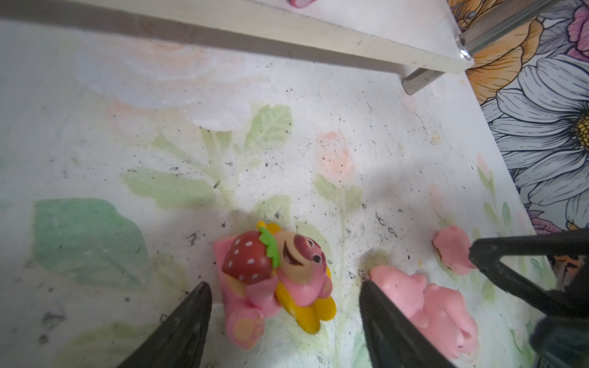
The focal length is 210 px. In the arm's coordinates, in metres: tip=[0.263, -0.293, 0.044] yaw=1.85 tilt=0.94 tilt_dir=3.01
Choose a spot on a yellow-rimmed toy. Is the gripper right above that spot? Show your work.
Yellow-rimmed toy: pixel (280, 277)
Where the gripper would land: (285, 296)
Error right in the image ≈ -0.004 m
Error up in the image ≈ 0.008 m
Image right, in the arm's axes = (cos(yaw), sin(yaw)) = (cos(1.85), sin(1.85)) = (-0.276, 0.961)
Image up, in the arm's axes = (-sin(yaw), cos(yaw)) = (-0.961, -0.276)
Move = error right × image right + error up × image up = -0.004 × (-0.276, 0.961) + 0.008 × (-0.961, -0.276) = (-0.007, -0.006) m
Goal = tip + move = (0.263, -0.293) + (-0.007, -0.006) = (0.256, -0.299) m
Length of the move = √((-0.007)² + (-0.006)²) = 0.009 m
Lined up (within 0.02 m)? 0.009 < 0.02, so yes
